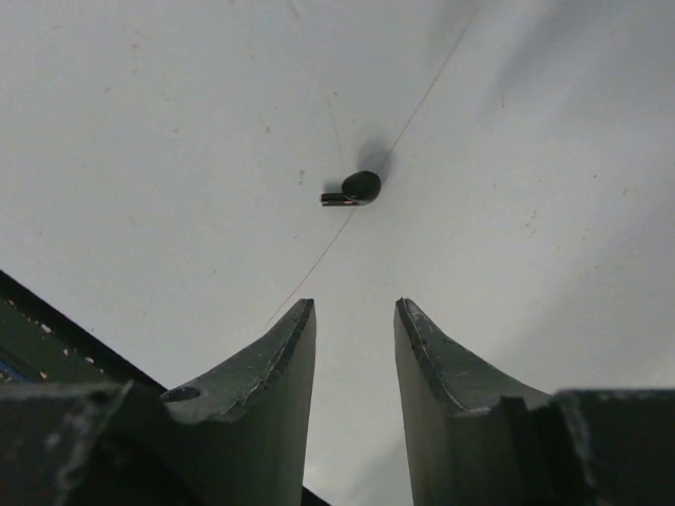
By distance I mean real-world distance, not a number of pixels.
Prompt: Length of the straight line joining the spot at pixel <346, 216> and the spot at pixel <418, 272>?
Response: about 4.4 centimetres

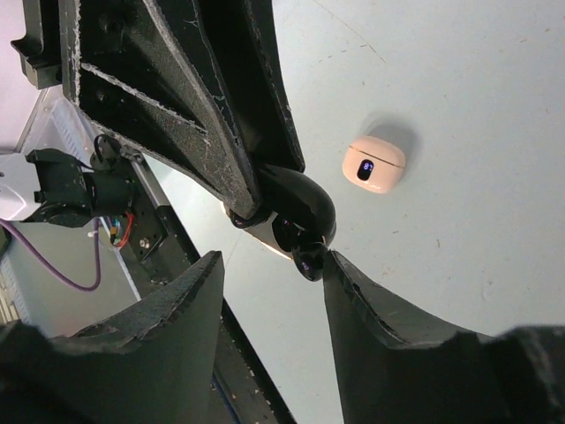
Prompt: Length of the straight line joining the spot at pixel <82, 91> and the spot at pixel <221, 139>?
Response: about 5.8 centimetres

